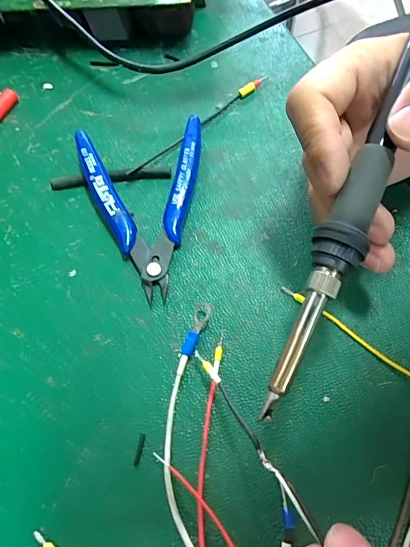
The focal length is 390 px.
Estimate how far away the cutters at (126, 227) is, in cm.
23.0
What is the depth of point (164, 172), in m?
0.256
